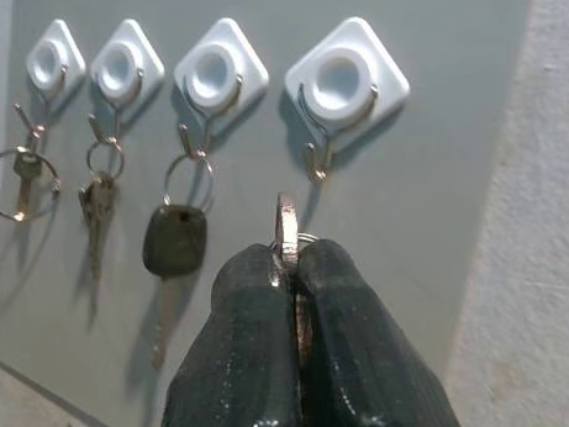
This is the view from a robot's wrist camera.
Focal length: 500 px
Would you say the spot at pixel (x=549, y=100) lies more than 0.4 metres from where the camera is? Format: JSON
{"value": false}
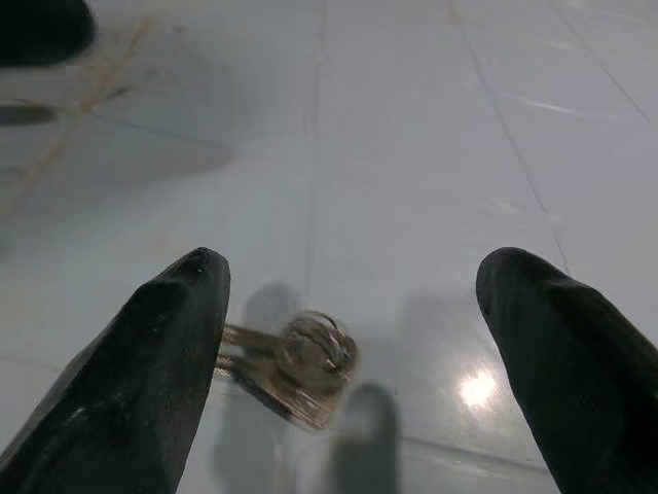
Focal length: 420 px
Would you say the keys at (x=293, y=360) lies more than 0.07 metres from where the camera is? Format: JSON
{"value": true}
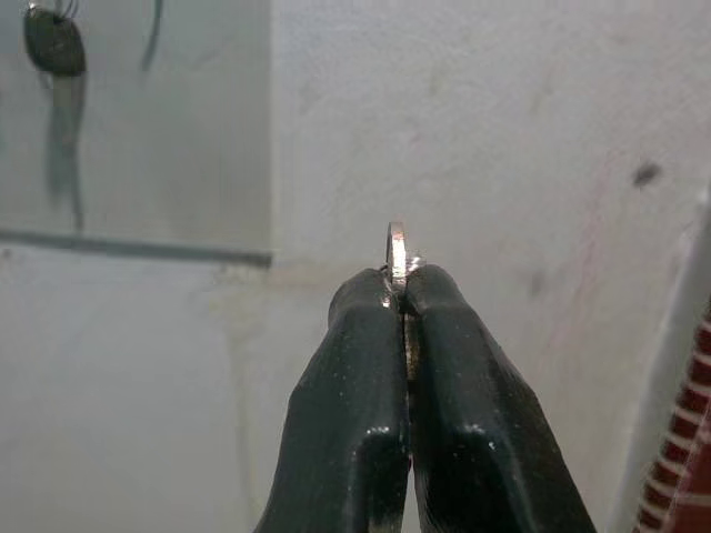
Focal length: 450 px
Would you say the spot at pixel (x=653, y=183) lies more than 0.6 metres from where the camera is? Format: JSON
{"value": false}
